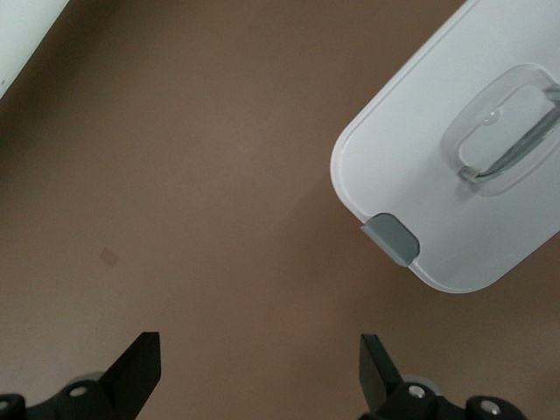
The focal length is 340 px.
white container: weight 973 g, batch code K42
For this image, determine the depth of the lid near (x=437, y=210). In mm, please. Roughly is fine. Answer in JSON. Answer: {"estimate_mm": 350}
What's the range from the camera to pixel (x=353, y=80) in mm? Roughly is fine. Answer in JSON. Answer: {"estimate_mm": 460}
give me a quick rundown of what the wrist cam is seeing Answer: A plain brown surface fills most of the view, with a white rounded-corner container or lid at the upper right that has a handle and a grey tab. Two black gripper fingers poke in from the bottom edge, and part of something white shows in the top left corner.
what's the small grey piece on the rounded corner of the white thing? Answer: It looks like a latch or clip.
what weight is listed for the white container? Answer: 973 g
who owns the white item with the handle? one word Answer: Unknown
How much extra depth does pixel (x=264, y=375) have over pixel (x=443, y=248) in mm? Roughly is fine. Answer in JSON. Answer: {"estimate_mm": 209}
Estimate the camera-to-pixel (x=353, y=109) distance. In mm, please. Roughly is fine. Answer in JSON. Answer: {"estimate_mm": 468}
